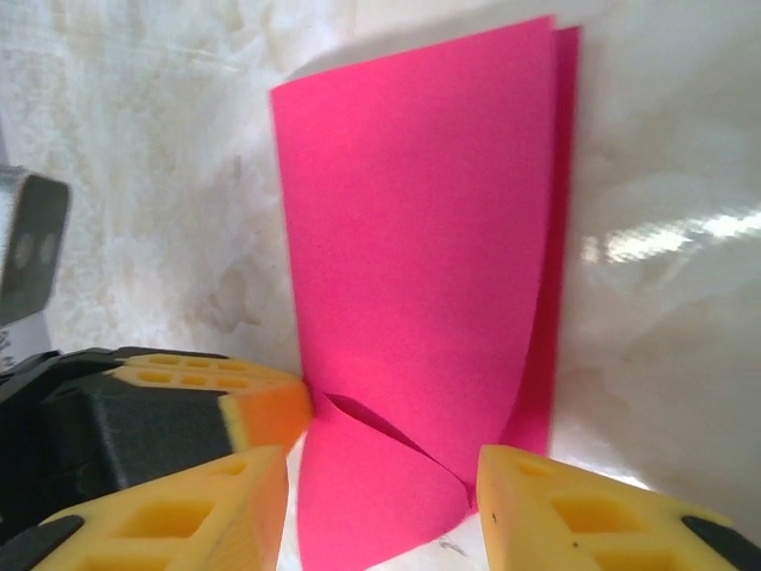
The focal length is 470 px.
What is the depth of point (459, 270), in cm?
11.4
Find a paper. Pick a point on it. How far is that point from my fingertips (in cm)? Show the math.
Where the fingertips would meet: pixel (384, 467), depth ≈ 9.3 cm
Paper: pixel (419, 163), depth ≈ 11.7 cm
Ahead = object depth - fingertip depth = 11.7 - 9.3 = 2.4 cm
Right of the fingertips ≈ 0.9 cm
Down from the fingertips ≈ -6.7 cm
Straight-line distance = √(ahead² + right² + down²) = √(2.4² + 0.9² + (-6.7)²) = 7.2 cm
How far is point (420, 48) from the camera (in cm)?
11.1
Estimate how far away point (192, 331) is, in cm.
24.0
